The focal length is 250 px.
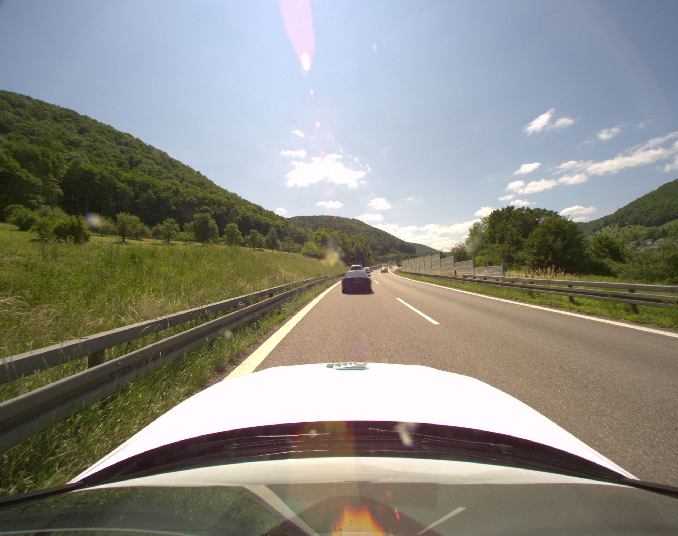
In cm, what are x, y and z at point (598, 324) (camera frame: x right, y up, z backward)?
(635, -144, -634)

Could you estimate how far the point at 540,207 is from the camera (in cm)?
6077

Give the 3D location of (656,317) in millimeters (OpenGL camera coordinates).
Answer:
(7786, -1248, -6304)

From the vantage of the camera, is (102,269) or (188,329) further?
(102,269)

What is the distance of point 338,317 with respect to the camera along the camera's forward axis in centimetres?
783

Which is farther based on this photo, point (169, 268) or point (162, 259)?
point (162, 259)

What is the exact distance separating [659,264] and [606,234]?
1090 inches

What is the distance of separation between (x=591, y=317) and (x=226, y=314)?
974cm

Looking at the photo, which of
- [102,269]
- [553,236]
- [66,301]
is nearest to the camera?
[66,301]

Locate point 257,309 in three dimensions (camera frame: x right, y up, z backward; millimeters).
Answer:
(-2236, -1108, -6602)

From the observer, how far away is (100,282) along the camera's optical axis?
7706 mm

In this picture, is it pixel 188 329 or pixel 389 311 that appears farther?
pixel 389 311

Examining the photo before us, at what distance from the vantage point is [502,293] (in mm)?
12426

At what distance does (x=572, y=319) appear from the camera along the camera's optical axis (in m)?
7.04

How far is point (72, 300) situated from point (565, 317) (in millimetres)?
13346

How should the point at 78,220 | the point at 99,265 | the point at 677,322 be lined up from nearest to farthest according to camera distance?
the point at 677,322 < the point at 99,265 < the point at 78,220

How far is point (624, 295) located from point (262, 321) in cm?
1029

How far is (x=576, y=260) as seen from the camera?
3969cm

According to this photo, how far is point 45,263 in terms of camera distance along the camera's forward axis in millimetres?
7281

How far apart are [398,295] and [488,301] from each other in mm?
4378

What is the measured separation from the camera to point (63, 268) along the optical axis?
24.1ft

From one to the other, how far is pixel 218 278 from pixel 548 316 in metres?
12.6

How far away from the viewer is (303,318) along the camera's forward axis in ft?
25.5
